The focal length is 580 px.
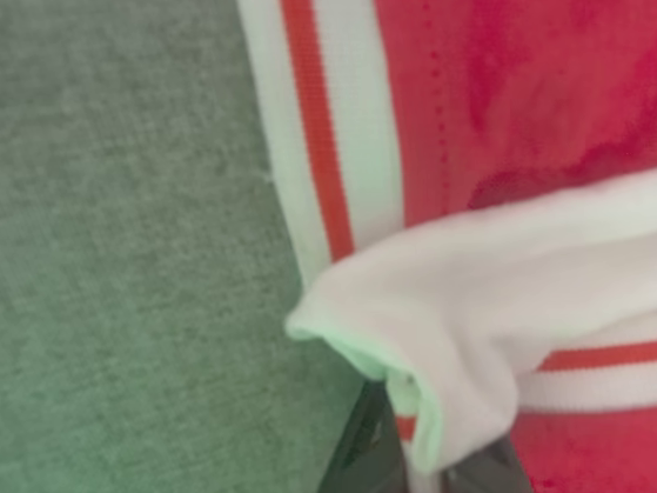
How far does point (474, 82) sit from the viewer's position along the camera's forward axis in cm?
7.8

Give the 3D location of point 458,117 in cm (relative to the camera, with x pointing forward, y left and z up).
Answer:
(8.0, -1.8, 1.8)

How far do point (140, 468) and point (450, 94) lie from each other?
7.6 cm

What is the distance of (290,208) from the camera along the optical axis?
82 mm

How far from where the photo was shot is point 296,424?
0.097 m

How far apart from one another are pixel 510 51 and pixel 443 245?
0.093 ft

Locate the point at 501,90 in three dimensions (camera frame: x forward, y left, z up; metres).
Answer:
(0.079, -0.024, 0.022)

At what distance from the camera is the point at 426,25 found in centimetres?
7.5

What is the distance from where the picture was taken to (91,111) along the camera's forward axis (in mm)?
79

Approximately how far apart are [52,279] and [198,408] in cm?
2.9

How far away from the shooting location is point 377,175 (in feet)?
0.267

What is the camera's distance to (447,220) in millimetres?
84

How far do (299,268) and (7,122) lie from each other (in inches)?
1.61

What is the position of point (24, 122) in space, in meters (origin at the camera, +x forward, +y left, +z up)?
(0.079, 0.037, 0.015)

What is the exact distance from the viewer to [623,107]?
81 millimetres

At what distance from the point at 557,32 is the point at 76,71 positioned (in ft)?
0.205

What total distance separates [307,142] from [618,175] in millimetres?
48

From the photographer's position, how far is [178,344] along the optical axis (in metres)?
0.092
